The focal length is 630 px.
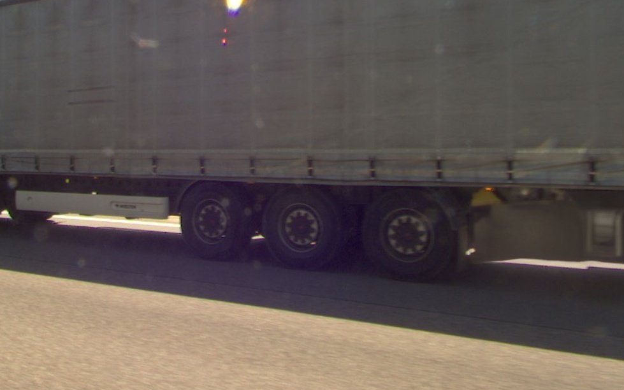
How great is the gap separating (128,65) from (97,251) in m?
2.66

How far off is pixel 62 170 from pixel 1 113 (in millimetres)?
1666

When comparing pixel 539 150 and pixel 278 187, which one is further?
pixel 278 187

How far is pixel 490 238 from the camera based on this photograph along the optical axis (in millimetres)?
9055

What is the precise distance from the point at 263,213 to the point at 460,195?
2.57 m

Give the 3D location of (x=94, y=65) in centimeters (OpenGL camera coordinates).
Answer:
(-328, 186, -894)

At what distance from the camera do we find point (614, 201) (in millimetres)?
7027

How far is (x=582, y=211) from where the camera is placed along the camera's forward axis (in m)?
7.15

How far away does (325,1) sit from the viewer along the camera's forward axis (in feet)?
24.6

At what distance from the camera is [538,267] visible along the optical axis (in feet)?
28.6

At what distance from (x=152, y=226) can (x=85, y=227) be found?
1272 millimetres

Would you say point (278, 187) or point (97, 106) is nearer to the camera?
point (278, 187)

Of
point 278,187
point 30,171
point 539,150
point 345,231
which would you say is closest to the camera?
point 539,150

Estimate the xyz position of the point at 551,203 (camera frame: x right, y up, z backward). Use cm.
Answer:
(255, -7, -738)

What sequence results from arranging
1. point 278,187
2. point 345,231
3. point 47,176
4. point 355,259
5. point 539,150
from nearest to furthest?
point 539,150
point 345,231
point 278,187
point 355,259
point 47,176

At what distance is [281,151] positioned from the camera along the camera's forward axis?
7.82 metres

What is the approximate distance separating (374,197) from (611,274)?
2.99m

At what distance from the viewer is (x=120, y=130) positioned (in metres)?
8.80

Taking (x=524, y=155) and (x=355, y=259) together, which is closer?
(x=524, y=155)

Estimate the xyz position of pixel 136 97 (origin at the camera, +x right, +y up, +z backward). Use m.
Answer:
(-2.52, 1.34, -8.66)

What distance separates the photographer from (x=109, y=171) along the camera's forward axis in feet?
29.3

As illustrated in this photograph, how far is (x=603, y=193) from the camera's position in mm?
6963

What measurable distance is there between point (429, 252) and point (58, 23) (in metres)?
6.36
